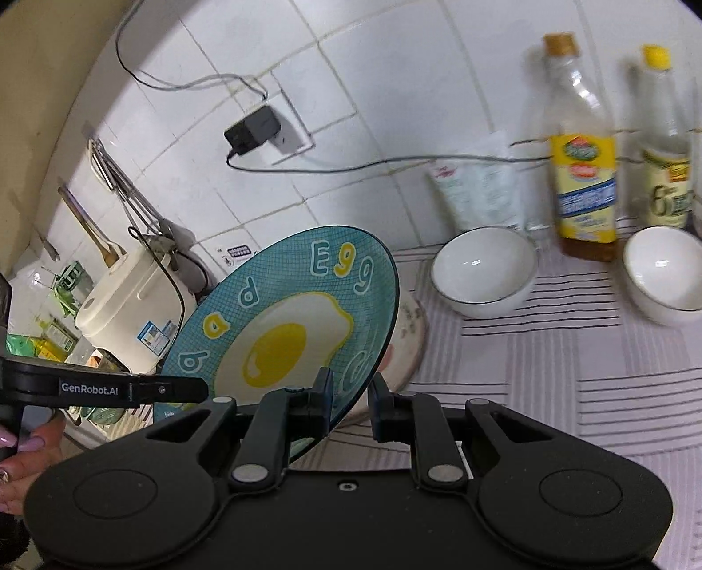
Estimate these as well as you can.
(1) If I drew a straight line from pixel 431,231 to pixel 266,364, how long would it be?
[a] 570 millimeters [b] 349 millimeters
Solution: b
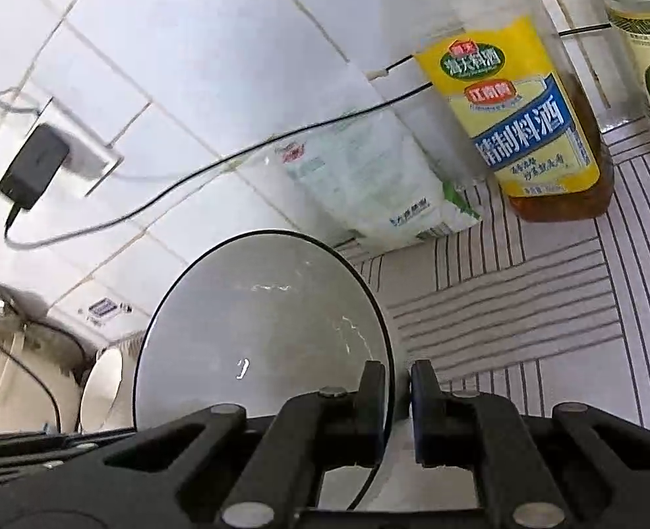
(2) If I drew a straight line from pixel 175,401 to pixel 361,195, how long would it be?
[a] 78 millimeters [b] 130 millimeters [c] 217 millimeters
Solution: c
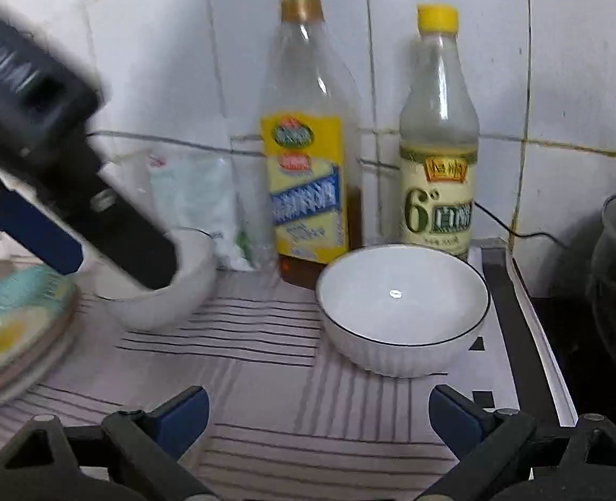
(3) If I drew a straight line from pixel 339,3 to pixel 11,257, how long would it be?
[a] 259 millimeters [b] 394 millimeters [c] 916 millimeters [d] 601 millimeters
Solution: d
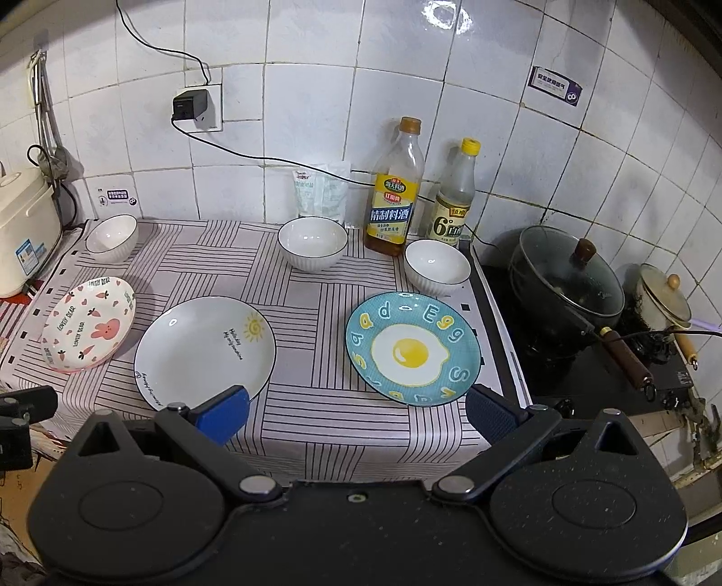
(4) If I drew a straight line from pixel 378,71 to pixel 293,390, how long would it be?
[a] 1295 millimeters [b] 506 millimeters [c] 809 millimeters
Solution: b
